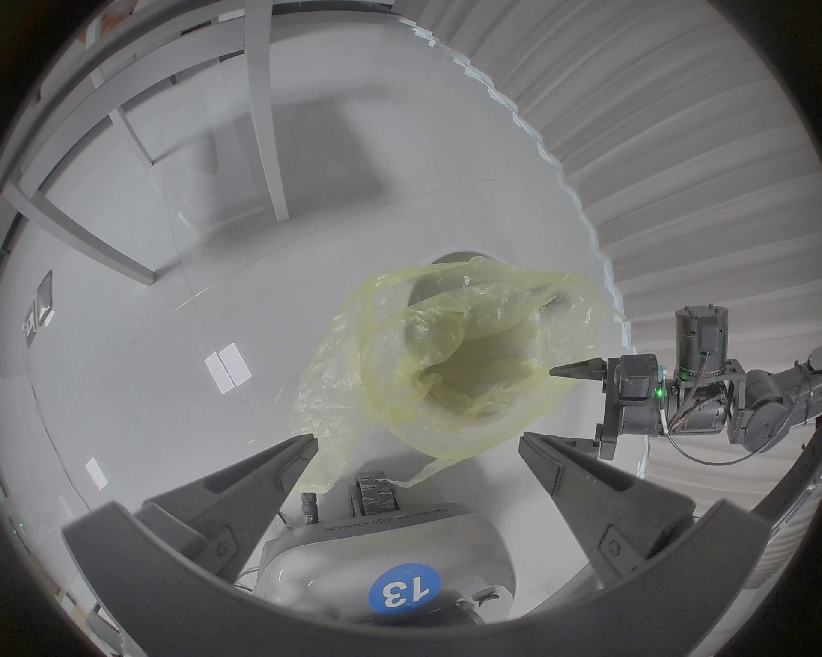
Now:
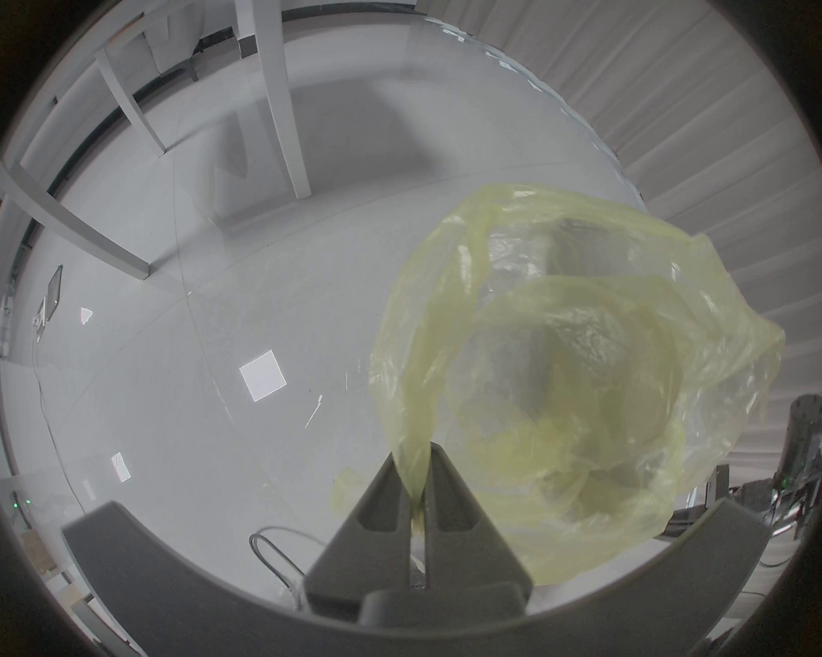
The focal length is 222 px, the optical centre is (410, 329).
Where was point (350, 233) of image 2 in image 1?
[320, 250]
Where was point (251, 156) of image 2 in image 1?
[235, 177]
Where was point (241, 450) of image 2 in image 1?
[243, 413]
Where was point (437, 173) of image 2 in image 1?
[387, 197]
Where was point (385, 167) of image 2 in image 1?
[347, 192]
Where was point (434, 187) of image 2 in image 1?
[384, 210]
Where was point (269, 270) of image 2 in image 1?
[259, 278]
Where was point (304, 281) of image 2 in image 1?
[286, 286]
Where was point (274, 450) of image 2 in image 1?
[268, 410]
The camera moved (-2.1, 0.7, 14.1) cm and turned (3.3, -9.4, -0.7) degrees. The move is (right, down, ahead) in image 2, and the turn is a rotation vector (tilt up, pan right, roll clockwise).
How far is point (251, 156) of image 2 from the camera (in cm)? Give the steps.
Same point in image 1: (235, 177)
Lens distortion: too large to triangulate
Estimated depth ≈ 30.4 cm
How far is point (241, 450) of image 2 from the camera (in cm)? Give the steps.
Same point in image 1: (243, 413)
Lens distortion: too large to triangulate
Estimated depth ≈ 24.1 cm
